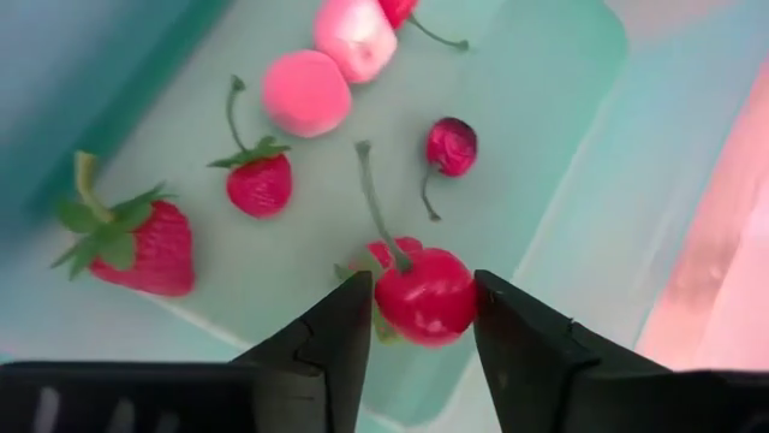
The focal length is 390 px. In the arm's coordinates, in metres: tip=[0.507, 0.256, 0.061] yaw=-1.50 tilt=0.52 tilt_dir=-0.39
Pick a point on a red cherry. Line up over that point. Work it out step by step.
Red cherry: pixel (427, 292)
Where the gripper would land: (423, 289)
Error right in the image ≈ -0.003 m
Error up in the image ≈ 0.000 m
Image right, in the arm's axes = (cos(yaw), sin(yaw)) = (cos(-1.50), sin(-1.50)) = (0.071, -0.997)
Image up, in the arm's axes = (-sin(yaw), cos(yaw)) = (0.997, 0.071)
Move = error right * image right + error up * image up = -0.003 * (0.071, -0.997) + 0.000 * (0.997, 0.071) = (0.000, 0.003) m
New position = tip + move = (0.507, 0.256) + (0.000, 0.003) = (0.507, 0.259) m
Distance to move = sqrt(0.000^2 + 0.003^2) = 0.003 m
Lined up before the move (within 0.02 m)? 0.003 < 0.02, so yes
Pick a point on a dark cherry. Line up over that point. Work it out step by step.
Dark cherry: pixel (451, 146)
Where the gripper would land: (423, 289)
Error right in the image ≈ 0.027 m
Error up in the image ≈ 0.056 m
Image right, in the arm's axes = (cos(yaw), sin(yaw)) = (cos(-1.50), sin(-1.50)) = (0.071, -0.997)
Image up, in the arm's axes = (-sin(yaw), cos(yaw)) = (0.997, 0.071)
Move = error right * image right + error up * image up = 0.027 * (0.071, -0.997) + 0.056 * (0.997, 0.071) = (0.058, -0.023) m
New position = tip + move = (0.507, 0.256) + (0.058, -0.023) = (0.565, 0.233) m
Distance to move = sqrt(0.058^2 + (-0.023)^2) = 0.062 m
Lined up before the move (within 0.02 m)? 0.062 >= 0.02, so no
